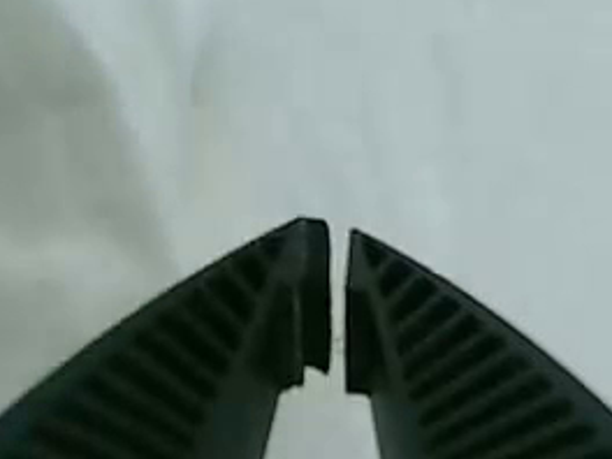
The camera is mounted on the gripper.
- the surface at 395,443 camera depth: 10.2 cm
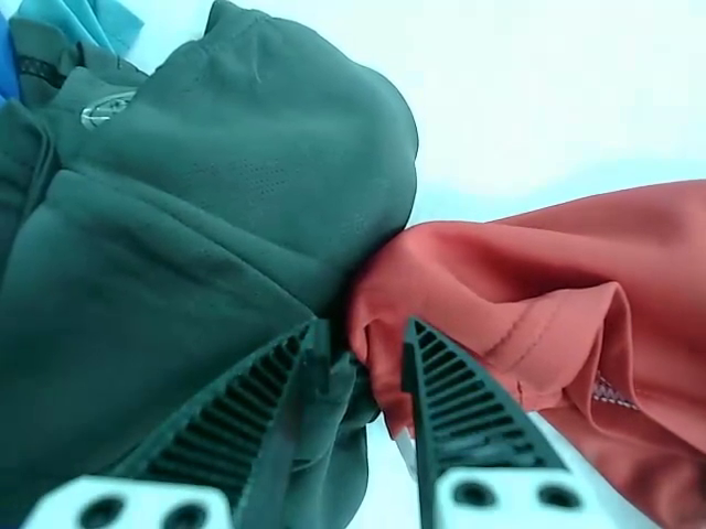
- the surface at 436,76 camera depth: 19.8 cm
